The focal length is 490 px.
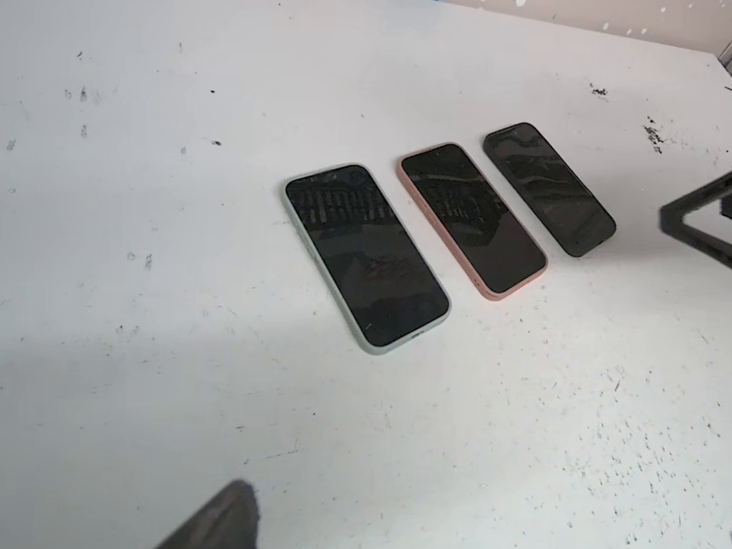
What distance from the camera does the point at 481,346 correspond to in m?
0.368

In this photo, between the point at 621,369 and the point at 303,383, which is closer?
the point at 303,383

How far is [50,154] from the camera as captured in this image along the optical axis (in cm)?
39.7

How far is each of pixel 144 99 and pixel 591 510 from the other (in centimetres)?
44.2

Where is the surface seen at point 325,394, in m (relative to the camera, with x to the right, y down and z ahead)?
(-0.021, 0.070, 0.337)

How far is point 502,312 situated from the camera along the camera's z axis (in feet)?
1.264

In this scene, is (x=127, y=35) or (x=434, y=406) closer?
(x=434, y=406)

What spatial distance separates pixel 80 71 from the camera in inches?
17.33

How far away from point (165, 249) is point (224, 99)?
148 millimetres

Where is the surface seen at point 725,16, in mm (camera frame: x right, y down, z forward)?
(597, -406, 671)

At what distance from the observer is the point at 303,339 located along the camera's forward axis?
353 millimetres

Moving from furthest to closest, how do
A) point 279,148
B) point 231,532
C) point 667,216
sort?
point 279,148, point 667,216, point 231,532

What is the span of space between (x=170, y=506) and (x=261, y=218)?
7.15 inches

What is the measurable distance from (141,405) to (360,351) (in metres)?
0.123

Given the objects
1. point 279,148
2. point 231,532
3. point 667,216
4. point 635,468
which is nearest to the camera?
point 231,532

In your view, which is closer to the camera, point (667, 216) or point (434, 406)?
point (667, 216)

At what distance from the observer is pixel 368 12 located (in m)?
0.563

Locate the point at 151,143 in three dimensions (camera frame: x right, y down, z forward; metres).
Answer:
(-0.154, -0.095, 0.416)

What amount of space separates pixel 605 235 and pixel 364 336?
25.3 centimetres

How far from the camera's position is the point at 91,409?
1.043 ft

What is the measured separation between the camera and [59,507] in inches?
11.59

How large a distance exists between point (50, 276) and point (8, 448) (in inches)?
3.67

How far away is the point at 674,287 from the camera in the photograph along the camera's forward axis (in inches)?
16.80
